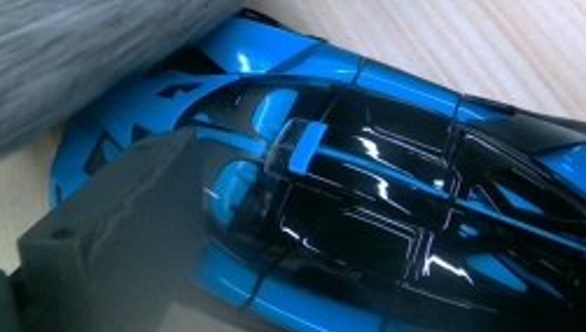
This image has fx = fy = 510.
Need depth of the spot at (335, 150) from the camera. Approx. 0.103m
I need to know which is nearer the camera, the spot at (57, 188) or the spot at (187, 164). The spot at (187, 164)
Who's closer to the camera, the spot at (307, 83) or the spot at (437, 223)? The spot at (437, 223)
What is the depth value of the spot at (220, 141)? Approx. 0.111m
does the spot at (456, 183) sit further than 0.04m away from the lens Yes
